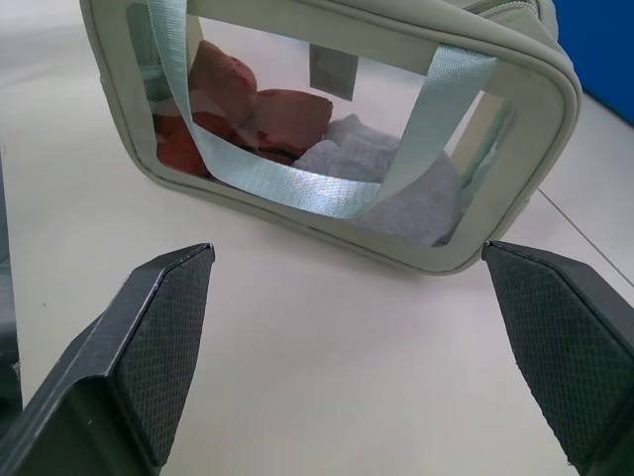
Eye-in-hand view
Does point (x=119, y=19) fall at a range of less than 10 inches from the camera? yep
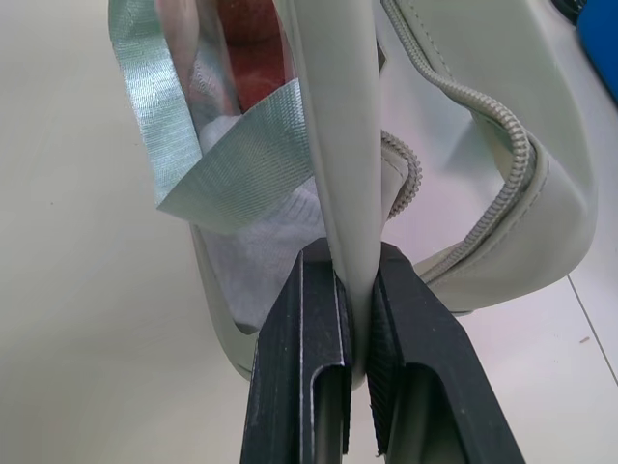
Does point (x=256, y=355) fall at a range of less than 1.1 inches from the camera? nope
